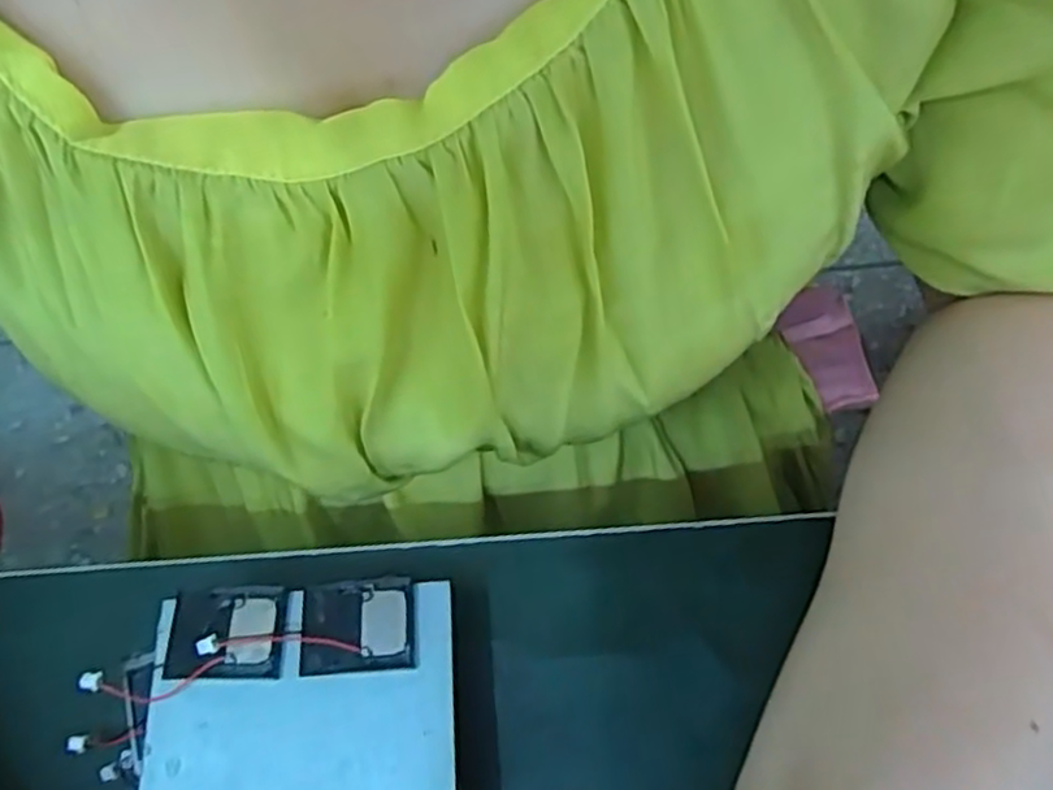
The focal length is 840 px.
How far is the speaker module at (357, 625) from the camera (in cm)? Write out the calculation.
Endpoints: (301, 630), (414, 630)
Real size ≈ 3.0 cm
Size in pixels = 414 - 301 = 113 px
Distance from the camera = focal length * real size / size in pixels = 840 * 3.0 / 113 = 22.3 cm
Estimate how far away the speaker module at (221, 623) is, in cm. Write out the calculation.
Endpoints: (170, 629), (281, 629)
Real size ≈ 3.0 cm
Size in pixels = 281 - 170 = 111 px
Distance from the camera = focal length * real size / size in pixels = 840 * 3.0 / 111 = 22.7 cm
